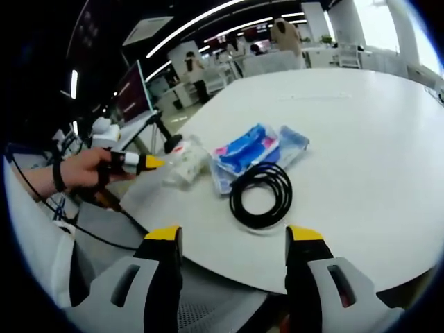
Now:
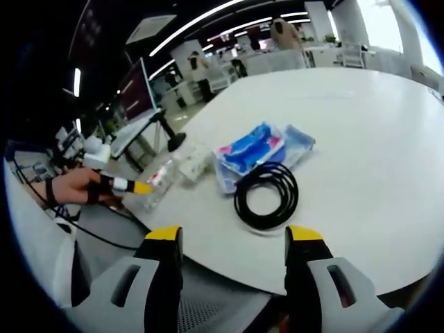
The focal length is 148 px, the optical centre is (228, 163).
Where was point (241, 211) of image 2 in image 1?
[236, 211]
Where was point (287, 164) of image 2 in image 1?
[281, 164]
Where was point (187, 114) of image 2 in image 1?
[183, 115]
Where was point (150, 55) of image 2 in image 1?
[146, 56]
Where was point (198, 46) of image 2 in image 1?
[194, 48]
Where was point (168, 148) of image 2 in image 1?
[165, 149]
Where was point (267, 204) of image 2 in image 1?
[262, 203]
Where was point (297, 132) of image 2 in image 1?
[292, 132]
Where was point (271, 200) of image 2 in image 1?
[266, 200]
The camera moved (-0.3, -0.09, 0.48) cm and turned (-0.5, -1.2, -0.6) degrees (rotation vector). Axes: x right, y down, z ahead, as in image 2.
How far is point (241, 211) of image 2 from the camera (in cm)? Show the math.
Same point in image 1: (236, 211)
Lens distortion: small
Without the rotation = (236, 211) rotated by (0.5, 1.2, 0.6) degrees = (239, 210)
Parallax in x = 239 − 241 = -2 px, too small to triangulate
Depth ≈ 22.9 cm
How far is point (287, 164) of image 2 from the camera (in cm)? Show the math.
Same point in image 1: (281, 164)
Lens distortion: small
Without the rotation = (281, 164) rotated by (0.5, 1.2, 0.6) degrees = (285, 163)
Parallax in x = 285 − 287 = -2 px, too small to triangulate
Depth ≈ 26.2 cm
